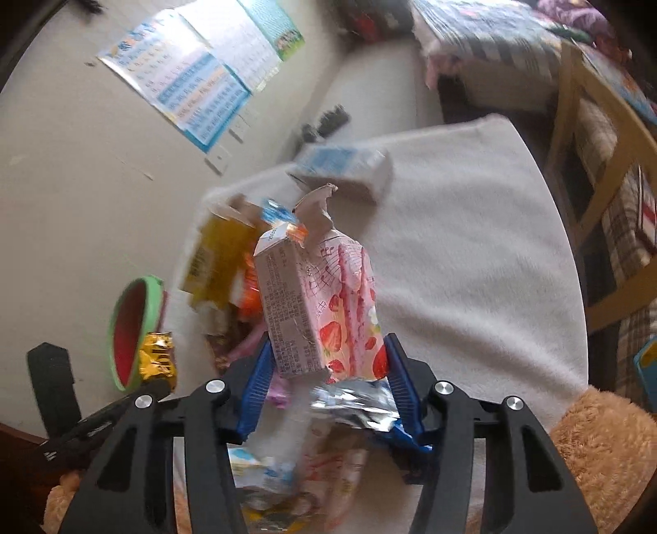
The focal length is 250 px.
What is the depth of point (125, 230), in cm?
50.5
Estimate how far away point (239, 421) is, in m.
0.07
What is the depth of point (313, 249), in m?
0.11
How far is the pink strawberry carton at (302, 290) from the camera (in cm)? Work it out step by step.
True size: about 5.1 cm
Endpoints: (261, 299), (373, 277)
Size in the image = sqrt((373 - 261)^2 + (299 - 277)^2) = 114 px
Distance = focal length * true size / size in the image = 250 * 5.1 / 114 = 11.2 cm
